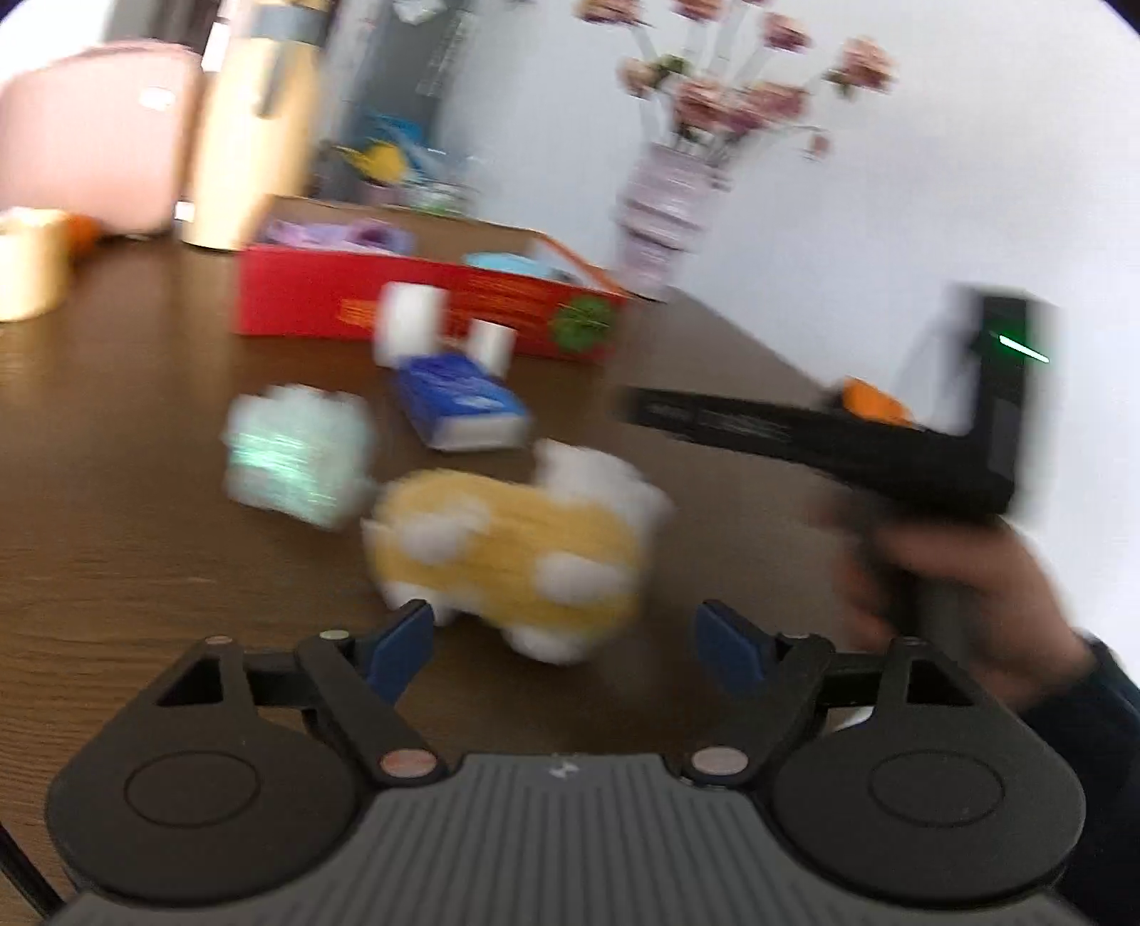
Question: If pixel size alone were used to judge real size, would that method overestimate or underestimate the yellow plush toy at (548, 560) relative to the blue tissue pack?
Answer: Overestimate

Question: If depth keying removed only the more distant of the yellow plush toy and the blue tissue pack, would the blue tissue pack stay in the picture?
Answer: No

